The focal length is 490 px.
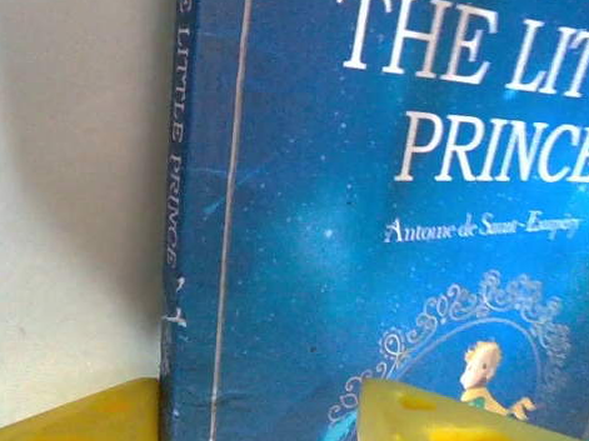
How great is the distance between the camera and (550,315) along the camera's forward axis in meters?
0.138

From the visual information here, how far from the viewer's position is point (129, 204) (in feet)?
0.285

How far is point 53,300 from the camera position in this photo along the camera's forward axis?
0.282 feet

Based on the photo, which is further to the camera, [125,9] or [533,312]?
[533,312]

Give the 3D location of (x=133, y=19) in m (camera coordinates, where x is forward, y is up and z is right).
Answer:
(0.077, 0.033, -0.026)

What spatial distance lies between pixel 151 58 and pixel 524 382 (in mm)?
130

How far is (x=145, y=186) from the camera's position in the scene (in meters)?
0.087

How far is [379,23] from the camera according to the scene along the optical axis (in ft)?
0.272

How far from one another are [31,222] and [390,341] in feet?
0.247

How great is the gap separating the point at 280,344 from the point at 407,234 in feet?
0.110

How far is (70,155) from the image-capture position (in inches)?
3.13

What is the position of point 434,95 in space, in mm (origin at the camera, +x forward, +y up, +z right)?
(94, 23, 26)

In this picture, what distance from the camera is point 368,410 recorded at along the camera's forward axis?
88 millimetres

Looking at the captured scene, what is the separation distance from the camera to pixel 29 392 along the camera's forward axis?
9.0 cm

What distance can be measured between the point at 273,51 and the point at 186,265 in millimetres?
36

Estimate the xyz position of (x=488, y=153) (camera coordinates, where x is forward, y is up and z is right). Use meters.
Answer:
(0.106, 0.014, 0.040)

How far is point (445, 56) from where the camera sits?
0.302 feet

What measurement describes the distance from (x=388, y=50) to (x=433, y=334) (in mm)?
64

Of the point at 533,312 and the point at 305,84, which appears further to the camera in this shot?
the point at 533,312

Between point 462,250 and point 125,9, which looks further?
point 462,250
